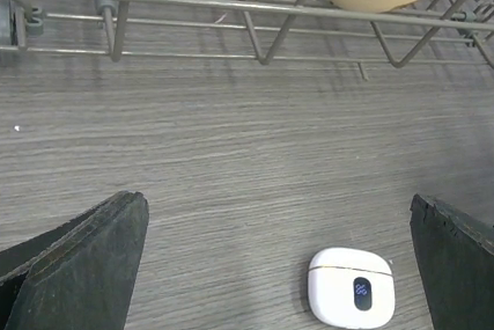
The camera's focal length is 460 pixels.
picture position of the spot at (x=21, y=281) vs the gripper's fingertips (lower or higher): lower
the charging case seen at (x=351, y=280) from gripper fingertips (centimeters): 12.4
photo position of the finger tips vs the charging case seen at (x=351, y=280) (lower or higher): higher
